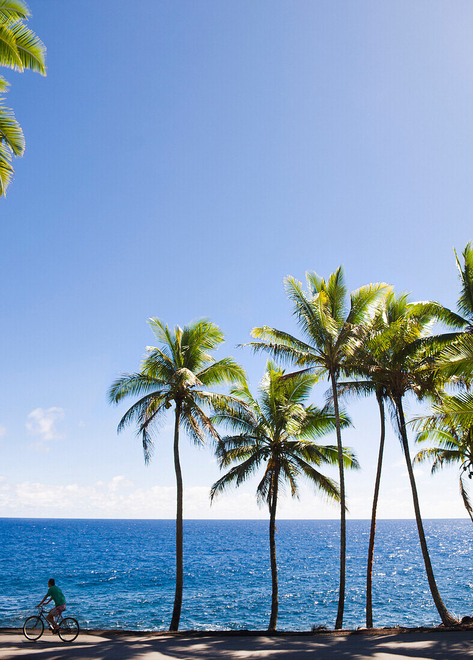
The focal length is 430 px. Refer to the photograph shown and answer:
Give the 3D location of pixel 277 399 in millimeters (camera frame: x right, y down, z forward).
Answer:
(1789, 3042, 18906)

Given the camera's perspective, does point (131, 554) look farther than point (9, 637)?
Yes

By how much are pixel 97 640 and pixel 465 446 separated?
1416 centimetres

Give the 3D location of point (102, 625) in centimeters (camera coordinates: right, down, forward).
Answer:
(-740, 1638, 2408)

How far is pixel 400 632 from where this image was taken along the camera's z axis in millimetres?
13047

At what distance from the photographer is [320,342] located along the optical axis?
1744cm

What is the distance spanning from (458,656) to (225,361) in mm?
11737

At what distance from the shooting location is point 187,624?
24.7 meters

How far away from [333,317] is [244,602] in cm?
2414

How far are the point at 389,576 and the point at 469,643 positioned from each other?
132 feet

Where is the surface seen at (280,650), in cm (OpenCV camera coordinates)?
(106, 784, 1063)

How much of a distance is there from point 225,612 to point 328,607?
23.5 ft

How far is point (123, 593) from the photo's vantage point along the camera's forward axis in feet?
116

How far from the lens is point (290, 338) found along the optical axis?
59.6 feet

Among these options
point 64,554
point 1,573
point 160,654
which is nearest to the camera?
point 160,654

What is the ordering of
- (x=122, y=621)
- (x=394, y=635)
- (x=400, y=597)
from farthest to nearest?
1. (x=400, y=597)
2. (x=122, y=621)
3. (x=394, y=635)

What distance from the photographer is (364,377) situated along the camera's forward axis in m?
17.7

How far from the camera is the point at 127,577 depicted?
44.1 metres

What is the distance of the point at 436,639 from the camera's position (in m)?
11.3

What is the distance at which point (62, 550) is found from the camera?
73.6 metres

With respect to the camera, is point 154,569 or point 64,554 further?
point 64,554

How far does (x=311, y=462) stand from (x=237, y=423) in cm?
367

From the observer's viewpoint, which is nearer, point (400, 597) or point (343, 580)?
point (343, 580)
